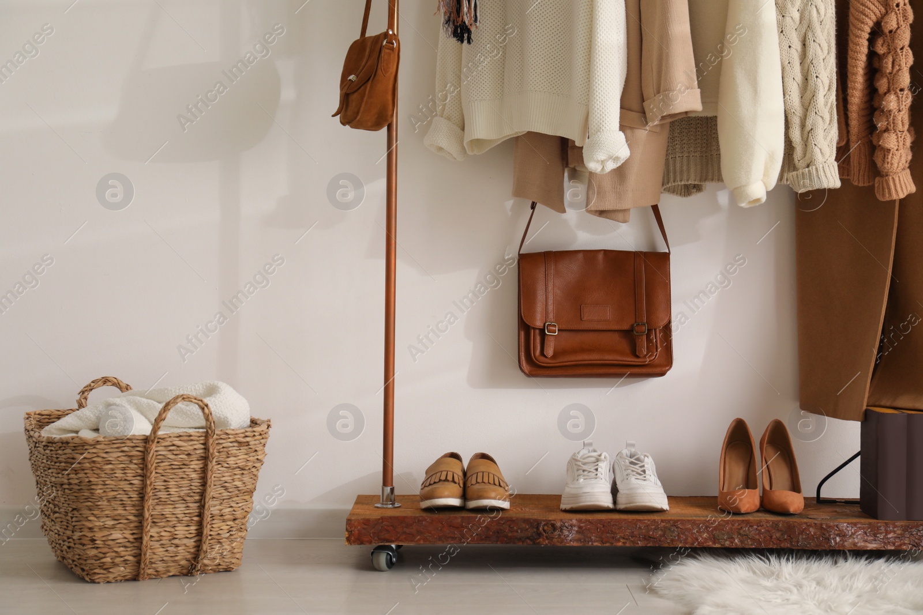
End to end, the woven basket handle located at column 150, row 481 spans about 0.33 m.
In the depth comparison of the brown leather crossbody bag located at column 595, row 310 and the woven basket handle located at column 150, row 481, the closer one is the woven basket handle.
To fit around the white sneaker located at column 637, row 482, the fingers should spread 0.09 m.
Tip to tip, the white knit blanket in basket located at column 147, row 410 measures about 0.38 m.
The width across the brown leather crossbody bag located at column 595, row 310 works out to 0.32 m.
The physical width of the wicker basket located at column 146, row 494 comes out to 0.38 m.
